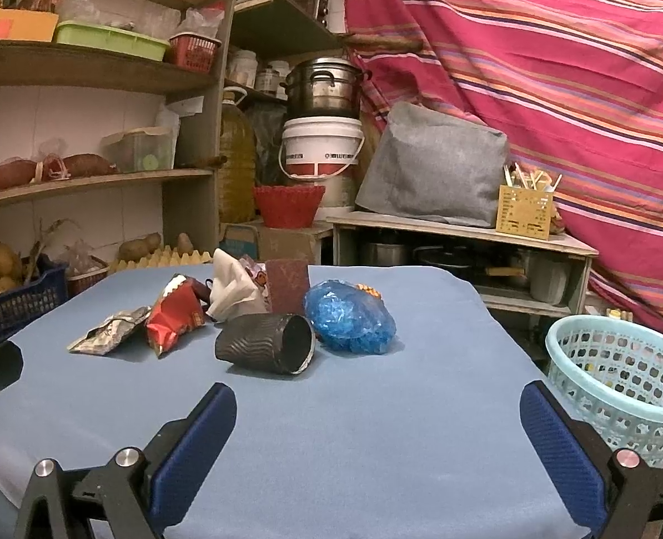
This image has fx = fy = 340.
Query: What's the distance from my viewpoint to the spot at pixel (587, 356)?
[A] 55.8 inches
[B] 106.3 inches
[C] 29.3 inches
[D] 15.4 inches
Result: D
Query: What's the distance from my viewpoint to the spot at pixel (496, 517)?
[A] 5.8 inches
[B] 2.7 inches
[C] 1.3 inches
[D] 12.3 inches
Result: A
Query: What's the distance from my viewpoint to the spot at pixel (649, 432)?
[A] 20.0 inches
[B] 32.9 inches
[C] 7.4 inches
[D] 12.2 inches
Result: C
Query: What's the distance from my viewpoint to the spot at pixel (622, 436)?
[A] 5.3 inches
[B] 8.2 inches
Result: B
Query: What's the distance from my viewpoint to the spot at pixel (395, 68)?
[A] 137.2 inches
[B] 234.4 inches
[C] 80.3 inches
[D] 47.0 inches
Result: D
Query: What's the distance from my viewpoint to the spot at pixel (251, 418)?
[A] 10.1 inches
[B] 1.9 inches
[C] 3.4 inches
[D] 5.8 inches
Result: A
